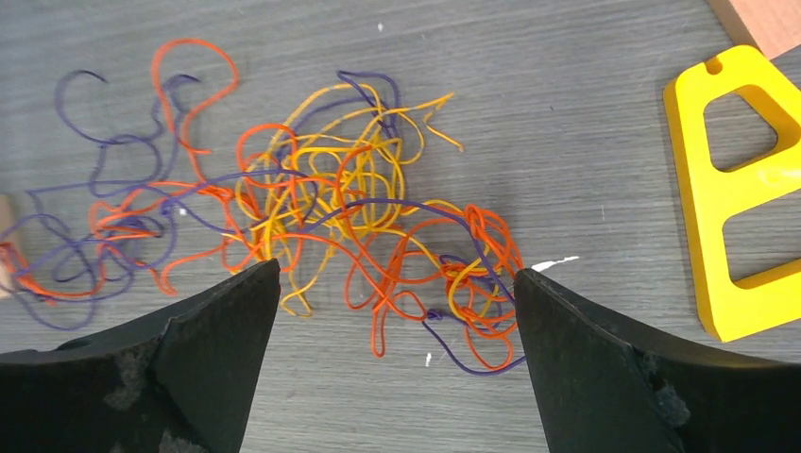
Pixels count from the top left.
lateral move to align with the small wooden block located at (760, 23):
16.4 centimetres to the right
forward distance from the gripper tips along the gripper's axis to the small wooden block located at (760, 23):
10.6 centimetres
